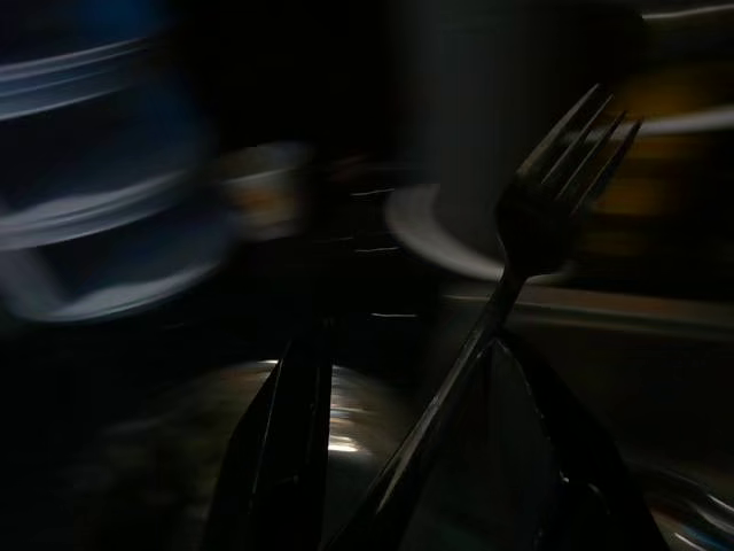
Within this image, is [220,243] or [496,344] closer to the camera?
[496,344]

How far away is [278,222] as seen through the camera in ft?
1.63

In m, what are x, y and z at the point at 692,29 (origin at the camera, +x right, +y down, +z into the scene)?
(0.218, -0.158, 0.312)

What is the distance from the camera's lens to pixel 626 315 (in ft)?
1.29

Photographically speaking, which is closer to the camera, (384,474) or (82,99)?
(384,474)

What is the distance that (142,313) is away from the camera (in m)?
0.45

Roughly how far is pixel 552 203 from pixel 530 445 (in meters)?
0.08

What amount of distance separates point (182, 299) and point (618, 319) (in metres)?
0.40

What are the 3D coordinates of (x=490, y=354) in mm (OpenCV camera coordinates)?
(27, 20, 104)

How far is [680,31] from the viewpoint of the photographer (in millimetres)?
314

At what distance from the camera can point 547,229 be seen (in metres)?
0.14

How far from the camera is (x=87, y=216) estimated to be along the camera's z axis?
38.4 cm

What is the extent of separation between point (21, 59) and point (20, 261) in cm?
16.9

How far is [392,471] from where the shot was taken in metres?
0.09

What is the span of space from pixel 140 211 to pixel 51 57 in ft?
0.40

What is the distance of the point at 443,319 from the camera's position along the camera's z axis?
386 mm

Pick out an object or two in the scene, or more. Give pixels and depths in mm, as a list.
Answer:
- fork [539, 218]: 135 mm

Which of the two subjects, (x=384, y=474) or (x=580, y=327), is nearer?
(x=384, y=474)
